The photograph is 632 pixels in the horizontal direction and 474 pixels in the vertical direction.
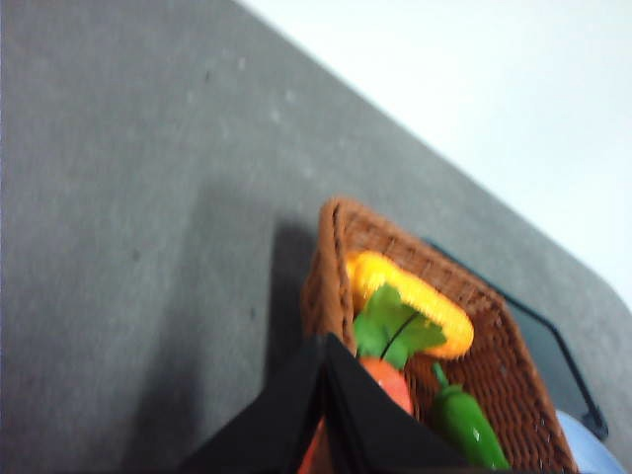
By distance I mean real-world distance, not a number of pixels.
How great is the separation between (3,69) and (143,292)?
16.7 cm

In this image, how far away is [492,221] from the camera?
0.780 metres

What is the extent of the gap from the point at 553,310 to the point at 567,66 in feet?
1.324

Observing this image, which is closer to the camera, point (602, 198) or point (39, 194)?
point (39, 194)

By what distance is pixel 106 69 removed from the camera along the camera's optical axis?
0.335 m

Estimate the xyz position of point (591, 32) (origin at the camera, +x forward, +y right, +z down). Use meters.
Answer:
(0.711, 0.415, -0.323)

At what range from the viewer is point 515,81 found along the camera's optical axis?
76.4cm

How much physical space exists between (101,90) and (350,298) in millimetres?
234

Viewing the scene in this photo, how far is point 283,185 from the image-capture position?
1.307ft

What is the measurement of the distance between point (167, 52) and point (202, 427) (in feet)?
1.110

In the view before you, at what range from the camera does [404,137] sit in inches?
29.85

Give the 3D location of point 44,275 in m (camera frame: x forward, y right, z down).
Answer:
(0.207, -0.130, 0.018)

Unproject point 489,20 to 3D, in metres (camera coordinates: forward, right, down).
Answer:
(0.695, 0.247, -0.333)

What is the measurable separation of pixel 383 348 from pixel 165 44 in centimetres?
34.4

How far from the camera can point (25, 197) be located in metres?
0.226

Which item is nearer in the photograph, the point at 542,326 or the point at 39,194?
the point at 39,194

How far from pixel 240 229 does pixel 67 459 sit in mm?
180

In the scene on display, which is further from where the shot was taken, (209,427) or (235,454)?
(209,427)

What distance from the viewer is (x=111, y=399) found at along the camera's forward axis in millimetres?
192

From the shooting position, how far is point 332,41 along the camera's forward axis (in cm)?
70.5

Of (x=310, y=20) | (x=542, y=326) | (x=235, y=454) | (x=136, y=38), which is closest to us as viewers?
(x=235, y=454)

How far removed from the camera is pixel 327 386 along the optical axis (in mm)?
104

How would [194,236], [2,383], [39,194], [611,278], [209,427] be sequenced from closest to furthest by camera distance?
1. [2,383]
2. [209,427]
3. [39,194]
4. [194,236]
5. [611,278]
